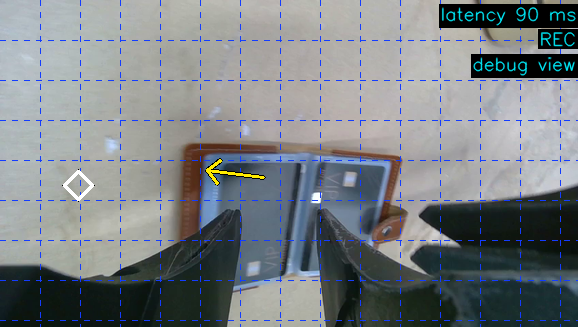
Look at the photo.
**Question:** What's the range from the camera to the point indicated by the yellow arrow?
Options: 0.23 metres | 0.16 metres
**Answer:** 0.16 metres

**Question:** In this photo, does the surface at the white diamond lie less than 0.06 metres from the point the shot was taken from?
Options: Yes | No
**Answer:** No

